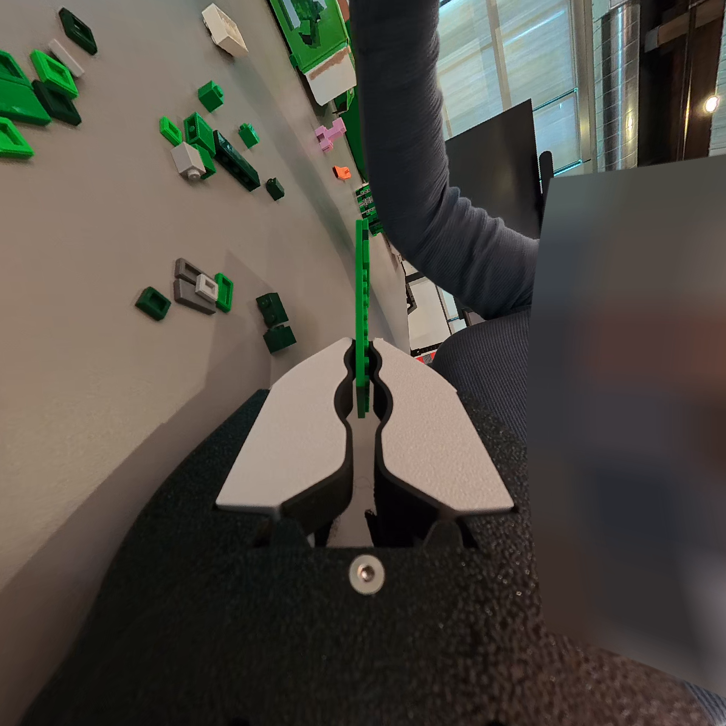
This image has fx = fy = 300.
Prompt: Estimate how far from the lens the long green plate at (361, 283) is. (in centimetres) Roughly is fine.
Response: approximately 14 centimetres

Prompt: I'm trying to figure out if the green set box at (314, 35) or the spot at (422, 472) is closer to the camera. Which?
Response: the spot at (422, 472)

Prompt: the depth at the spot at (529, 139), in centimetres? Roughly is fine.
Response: approximately 254 centimetres

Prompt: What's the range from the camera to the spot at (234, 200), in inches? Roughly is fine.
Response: approximately 6 inches

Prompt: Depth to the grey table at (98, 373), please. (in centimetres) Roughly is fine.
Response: approximately 8 centimetres

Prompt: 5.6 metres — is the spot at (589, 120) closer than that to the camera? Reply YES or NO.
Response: YES

